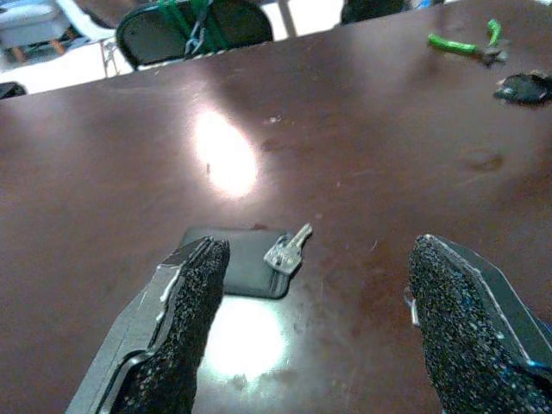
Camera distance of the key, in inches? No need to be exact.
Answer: 11
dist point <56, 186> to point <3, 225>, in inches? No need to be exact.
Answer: 3
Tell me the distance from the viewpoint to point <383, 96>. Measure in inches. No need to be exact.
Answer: 18
